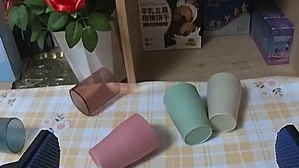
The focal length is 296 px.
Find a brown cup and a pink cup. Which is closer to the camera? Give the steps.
Brown cup: pixel (93, 97), depth ≈ 59.7 cm
Pink cup: pixel (125, 152), depth ≈ 45.7 cm
Comparison: 45.7 < 59.7
Closer: pink cup
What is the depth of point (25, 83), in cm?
75.7
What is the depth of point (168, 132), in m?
0.552
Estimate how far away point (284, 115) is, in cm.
56.5
